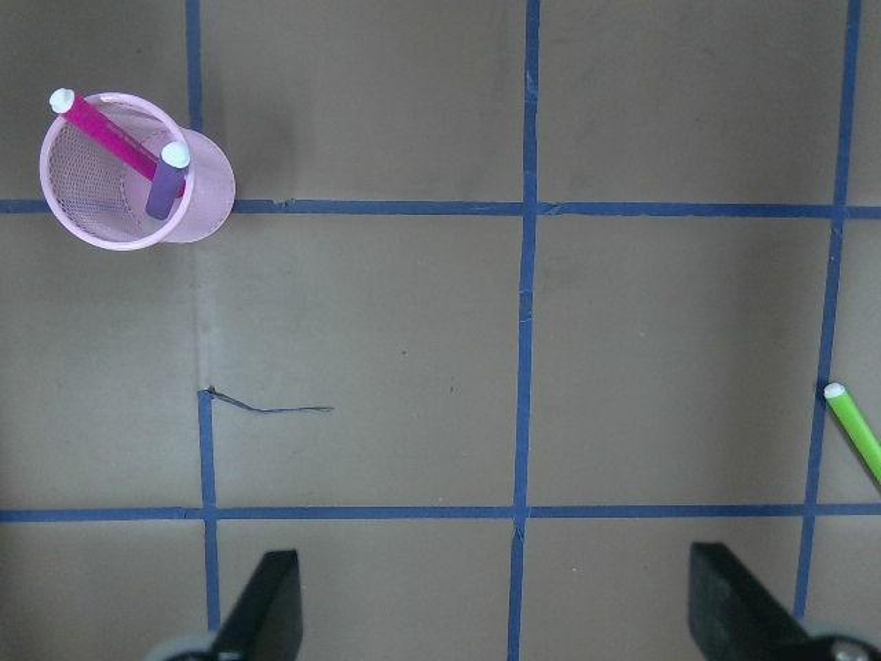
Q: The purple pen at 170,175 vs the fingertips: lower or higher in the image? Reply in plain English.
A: The purple pen at 170,175 is higher in the image.
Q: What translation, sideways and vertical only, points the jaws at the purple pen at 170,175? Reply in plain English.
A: 170 mm to the left and 123 mm up in the tool frame.
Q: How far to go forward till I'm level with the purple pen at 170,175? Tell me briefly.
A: 222 mm more.
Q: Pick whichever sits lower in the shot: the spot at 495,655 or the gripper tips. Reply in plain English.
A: The spot at 495,655 is lower in the shot.
